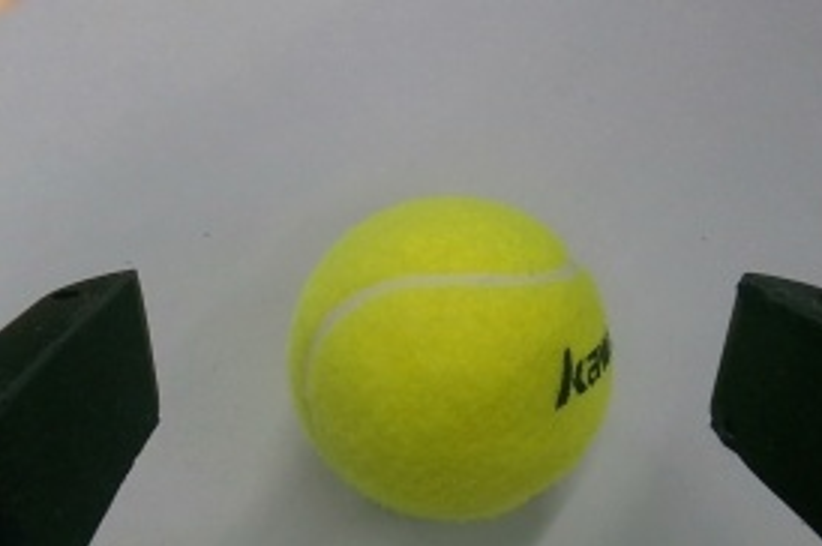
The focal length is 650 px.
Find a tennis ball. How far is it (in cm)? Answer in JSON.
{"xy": [448, 352], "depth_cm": 10.7}
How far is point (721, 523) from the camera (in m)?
0.16
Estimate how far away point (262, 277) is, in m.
0.18
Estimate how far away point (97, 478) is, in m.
0.08
